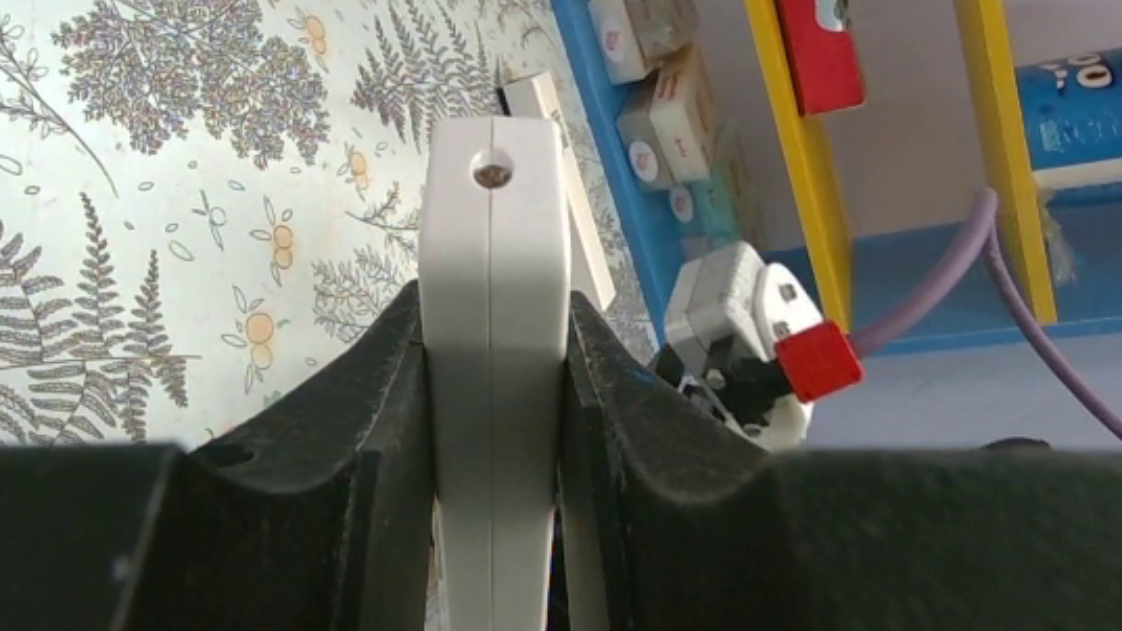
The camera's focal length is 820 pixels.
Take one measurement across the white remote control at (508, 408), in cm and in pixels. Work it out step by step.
Real span ≈ 1.7 cm
Endpoints: (433, 408), (556, 408)
Span in pixels = 556 − 433 = 123 px
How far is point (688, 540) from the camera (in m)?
0.046
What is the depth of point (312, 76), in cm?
33.8
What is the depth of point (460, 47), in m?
0.458
